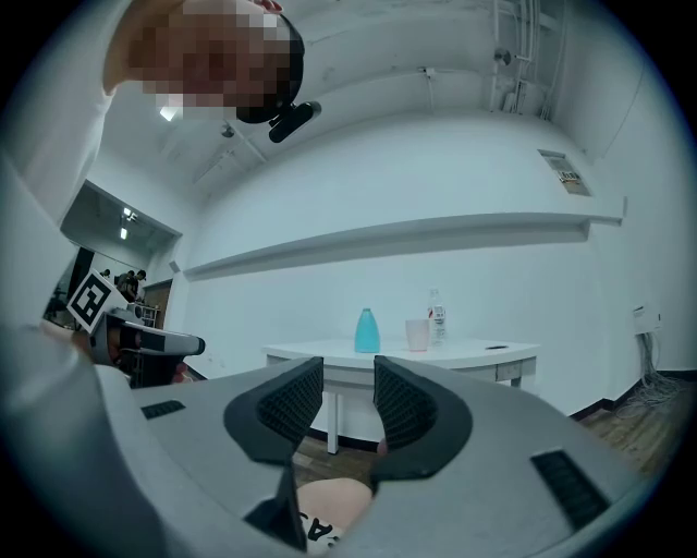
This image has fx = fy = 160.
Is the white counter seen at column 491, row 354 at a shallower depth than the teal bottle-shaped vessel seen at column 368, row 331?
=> yes
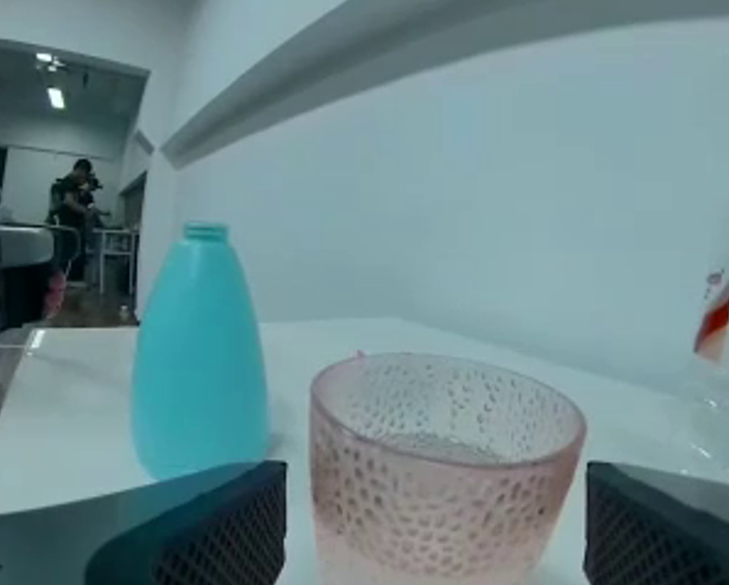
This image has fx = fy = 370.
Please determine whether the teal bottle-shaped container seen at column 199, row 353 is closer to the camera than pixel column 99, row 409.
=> yes
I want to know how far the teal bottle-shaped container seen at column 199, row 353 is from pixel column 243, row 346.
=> approx 23 millimetres
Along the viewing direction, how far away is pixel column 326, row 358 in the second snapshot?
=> 452 millimetres from the camera.
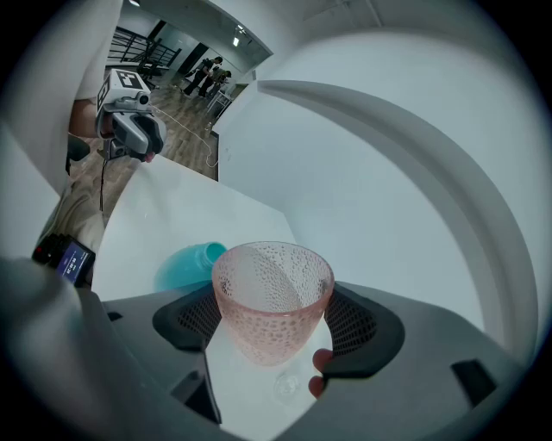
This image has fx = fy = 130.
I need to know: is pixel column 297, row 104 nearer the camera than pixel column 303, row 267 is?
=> no
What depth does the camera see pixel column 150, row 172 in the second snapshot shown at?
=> Roughly 2958 millimetres from the viewpoint.
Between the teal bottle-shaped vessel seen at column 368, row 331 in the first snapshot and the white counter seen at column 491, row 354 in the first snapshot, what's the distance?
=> Roughly 342 millimetres.
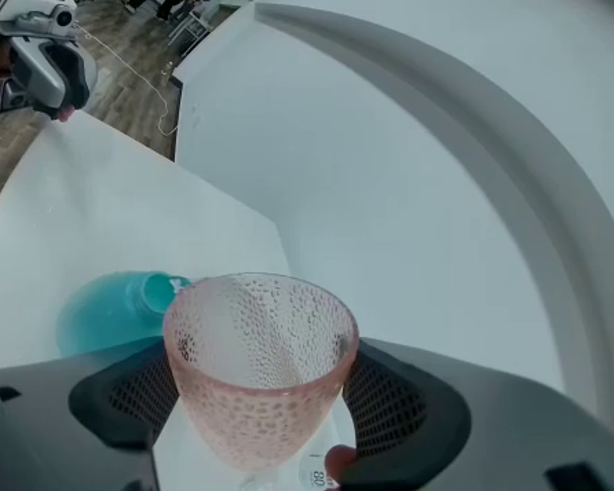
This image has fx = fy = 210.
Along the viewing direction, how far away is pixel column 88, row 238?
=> Pixel column 88, row 238 sits about 156 millimetres away.
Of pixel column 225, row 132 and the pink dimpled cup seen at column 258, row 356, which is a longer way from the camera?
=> Pixel column 225, row 132 is deeper.
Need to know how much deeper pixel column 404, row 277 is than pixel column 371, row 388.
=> About 455 millimetres.
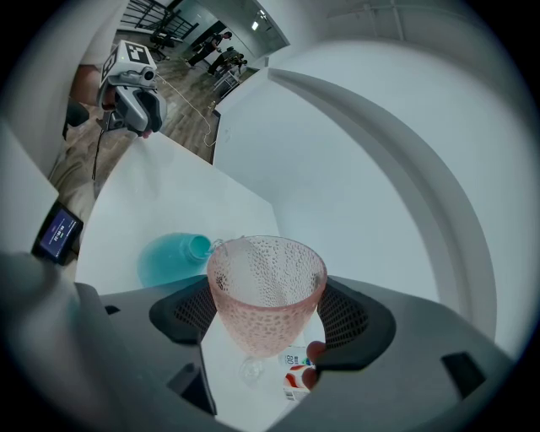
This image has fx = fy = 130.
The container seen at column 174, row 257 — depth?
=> Estimated at 104 millimetres.
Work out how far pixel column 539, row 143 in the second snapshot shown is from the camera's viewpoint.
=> Estimated at 566 millimetres.
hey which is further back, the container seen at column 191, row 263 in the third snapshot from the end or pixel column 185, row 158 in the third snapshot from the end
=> Farther: pixel column 185, row 158 in the third snapshot from the end
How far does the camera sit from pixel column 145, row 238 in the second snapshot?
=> It's roughly 2988 millimetres from the lens.
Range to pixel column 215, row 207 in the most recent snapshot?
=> 342 millimetres from the camera.
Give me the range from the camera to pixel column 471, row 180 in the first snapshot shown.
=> The camera is 922 millimetres from pixel column 471, row 180 in the first snapshot shown.
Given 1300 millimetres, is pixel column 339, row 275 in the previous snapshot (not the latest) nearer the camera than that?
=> yes
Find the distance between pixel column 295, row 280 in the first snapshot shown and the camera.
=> Estimated at 1377 millimetres.
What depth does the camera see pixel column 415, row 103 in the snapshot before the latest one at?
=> Looks like 629 millimetres.
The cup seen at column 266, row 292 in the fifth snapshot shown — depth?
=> 108 millimetres or so.
